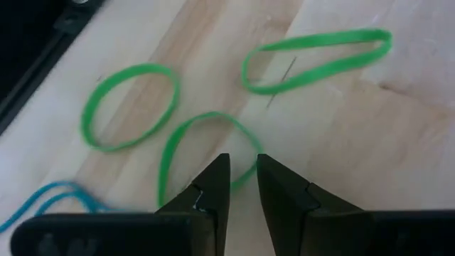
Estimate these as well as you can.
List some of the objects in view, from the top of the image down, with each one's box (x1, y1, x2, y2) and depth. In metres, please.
green rubber band: [241, 28, 392, 95]; 0.121 m
green rubber band: [80, 63, 180, 152]; 0.146 m
green rubber band: [158, 112, 263, 208]; 0.128 m
blue rubber band: [0, 181, 113, 233]; 0.125 m

